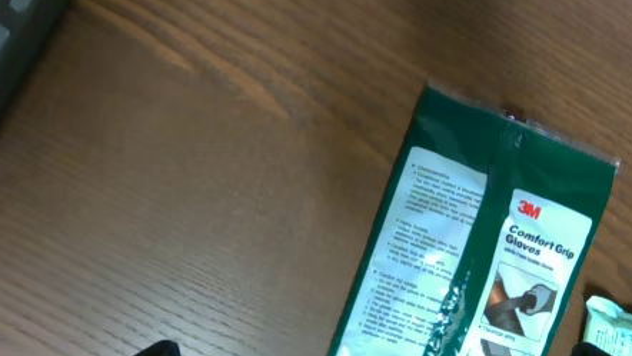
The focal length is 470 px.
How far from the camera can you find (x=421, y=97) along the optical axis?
0.294 meters

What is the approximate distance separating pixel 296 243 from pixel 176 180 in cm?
7.9

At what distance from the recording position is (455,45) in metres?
0.300

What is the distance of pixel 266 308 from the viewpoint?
279 mm

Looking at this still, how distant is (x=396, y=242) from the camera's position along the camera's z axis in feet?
0.905

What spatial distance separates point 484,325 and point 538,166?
106 millimetres

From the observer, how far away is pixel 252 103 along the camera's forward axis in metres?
0.290

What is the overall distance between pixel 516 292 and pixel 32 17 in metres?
0.304

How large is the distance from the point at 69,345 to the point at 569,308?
0.306 metres

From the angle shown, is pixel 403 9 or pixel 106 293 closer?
pixel 106 293

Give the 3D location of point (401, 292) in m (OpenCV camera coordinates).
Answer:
(0.051, 0.069, 0.272)

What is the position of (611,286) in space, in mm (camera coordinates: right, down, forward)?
(199, 73, 288)

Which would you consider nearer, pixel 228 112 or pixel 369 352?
pixel 369 352

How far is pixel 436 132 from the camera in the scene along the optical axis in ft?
0.942

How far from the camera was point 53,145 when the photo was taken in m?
0.283

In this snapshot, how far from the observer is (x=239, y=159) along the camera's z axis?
0.286 m

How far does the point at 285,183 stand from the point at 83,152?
4.54 inches

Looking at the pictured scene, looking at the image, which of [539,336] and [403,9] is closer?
[539,336]

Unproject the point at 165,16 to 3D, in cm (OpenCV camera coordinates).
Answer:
(-8.8, -9.5, 29.3)

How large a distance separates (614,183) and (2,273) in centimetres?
38.1

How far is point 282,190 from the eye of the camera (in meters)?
0.286
